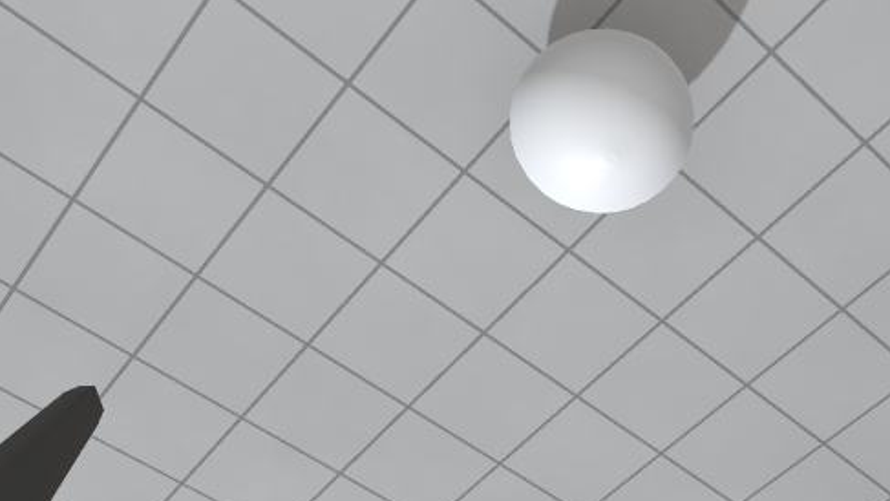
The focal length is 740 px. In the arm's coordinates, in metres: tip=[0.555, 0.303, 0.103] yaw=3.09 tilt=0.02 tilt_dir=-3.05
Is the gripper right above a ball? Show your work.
Ball: pixel (602, 121)
Spot straight below the gripper: (534, 132)
Gap right in the picture ≈ 0.015 m
Gap up in the picture ≈ 0.005 m
Picture right, in the arm's axes = (cos(yaw), sin(yaw)) = (cos(3.09), sin(3.09)) = (-0.999, 0.052)
Picture up, in the arm's axes = (-sin(yaw), cos(yaw)) = (-0.052, -0.999)
Move = gap right · picture right + gap up · picture up = 0.015 · (-0.999, 0.052) + 0.005 · (-0.052, -0.999) = (-0.015, -0.004) m
New position = tip + move = (0.555, 0.303) + (-0.015, -0.004) = (0.540, 0.299) m
Distance to move = √((-0.015)² + (-0.004)²) = 0.016 m
Lined up (within 0.02 m)? 0.016 < 0.02, so yes
